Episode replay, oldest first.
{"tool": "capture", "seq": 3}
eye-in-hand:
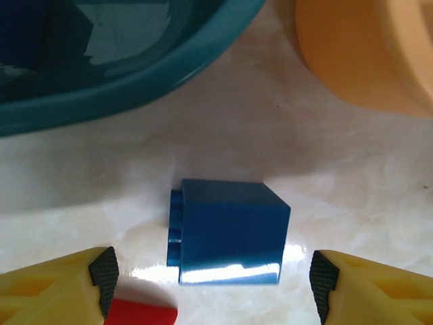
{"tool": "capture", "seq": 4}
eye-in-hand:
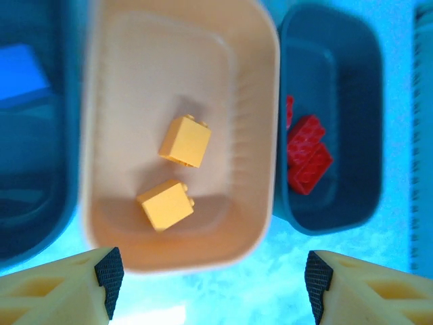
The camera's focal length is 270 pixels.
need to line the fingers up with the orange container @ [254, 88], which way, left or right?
right
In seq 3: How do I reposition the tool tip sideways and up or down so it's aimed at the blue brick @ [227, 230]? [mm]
right by 4, then up by 10
